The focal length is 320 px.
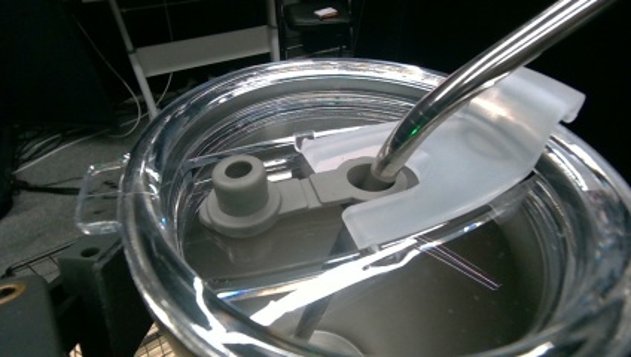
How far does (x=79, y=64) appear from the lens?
4.665ft

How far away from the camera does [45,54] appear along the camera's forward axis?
4.603ft

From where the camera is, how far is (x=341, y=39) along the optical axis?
2.12 metres

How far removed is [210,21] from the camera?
1750 mm

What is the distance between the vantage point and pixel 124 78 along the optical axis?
172.9cm

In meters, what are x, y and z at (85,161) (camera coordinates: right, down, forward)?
(-1.117, -0.085, 1.556)

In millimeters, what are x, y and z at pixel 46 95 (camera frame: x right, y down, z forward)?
(-1289, -398, 1536)

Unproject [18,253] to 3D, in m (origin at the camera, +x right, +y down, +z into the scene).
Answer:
(-1.077, 0.271, 1.163)

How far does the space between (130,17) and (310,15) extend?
949 millimetres

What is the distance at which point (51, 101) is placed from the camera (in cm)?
155.5

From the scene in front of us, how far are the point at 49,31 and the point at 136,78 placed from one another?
438 mm

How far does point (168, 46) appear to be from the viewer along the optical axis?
1.68m

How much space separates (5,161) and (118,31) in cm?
79.1

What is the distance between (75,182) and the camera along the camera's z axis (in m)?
1.44

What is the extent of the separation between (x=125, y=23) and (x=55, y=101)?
511 mm

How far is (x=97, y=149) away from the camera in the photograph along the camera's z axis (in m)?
1.63

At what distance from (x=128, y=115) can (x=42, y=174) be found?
53.8cm
